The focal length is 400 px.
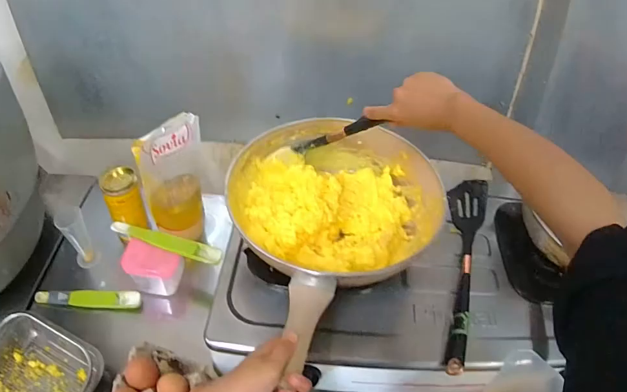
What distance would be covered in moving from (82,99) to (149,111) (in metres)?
0.180

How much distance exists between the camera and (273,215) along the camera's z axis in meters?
0.556

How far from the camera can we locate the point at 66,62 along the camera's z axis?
771 mm

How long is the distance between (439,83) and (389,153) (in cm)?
24.4

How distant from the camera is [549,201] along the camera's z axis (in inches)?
11.32

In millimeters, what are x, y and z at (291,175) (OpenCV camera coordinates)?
(-33, -31, 610)

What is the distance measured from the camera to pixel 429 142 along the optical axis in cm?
97.8

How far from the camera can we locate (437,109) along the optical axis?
1.391 ft

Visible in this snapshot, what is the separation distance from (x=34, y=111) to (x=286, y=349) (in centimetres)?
94.9

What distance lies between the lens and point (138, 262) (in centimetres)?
59.9

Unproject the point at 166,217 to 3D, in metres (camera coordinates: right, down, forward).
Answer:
(-0.270, 0.039, 0.696)

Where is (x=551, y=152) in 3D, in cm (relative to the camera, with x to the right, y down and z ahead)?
(20.4, -3.9, 29.1)

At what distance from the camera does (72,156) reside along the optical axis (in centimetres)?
98.3

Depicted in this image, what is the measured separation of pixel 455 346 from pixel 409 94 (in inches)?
12.94

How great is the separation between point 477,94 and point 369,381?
2.021 ft

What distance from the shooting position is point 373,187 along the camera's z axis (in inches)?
23.93

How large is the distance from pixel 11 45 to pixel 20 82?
0.359 feet

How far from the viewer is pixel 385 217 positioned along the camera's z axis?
1.918 feet
